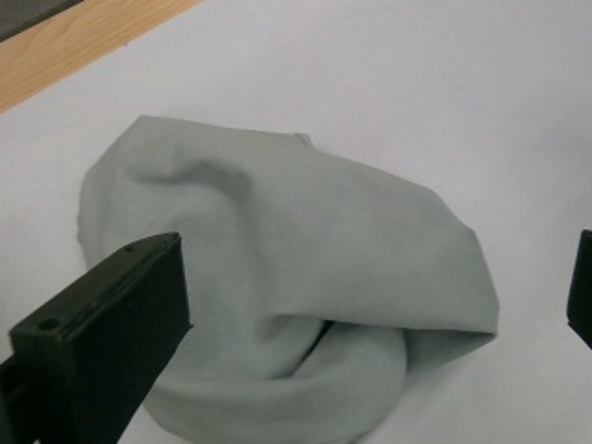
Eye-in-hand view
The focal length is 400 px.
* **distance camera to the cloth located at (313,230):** 18.0cm
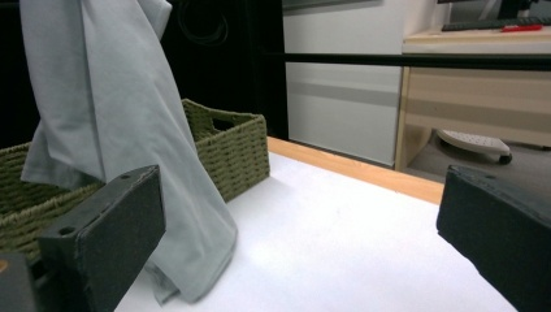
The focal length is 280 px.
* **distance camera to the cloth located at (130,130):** 28.9cm
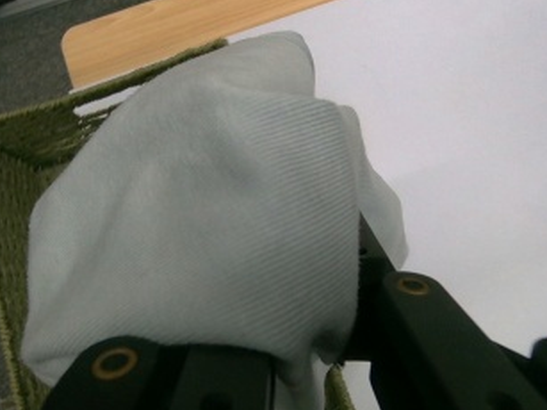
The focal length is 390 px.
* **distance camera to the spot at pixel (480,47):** 47.7cm
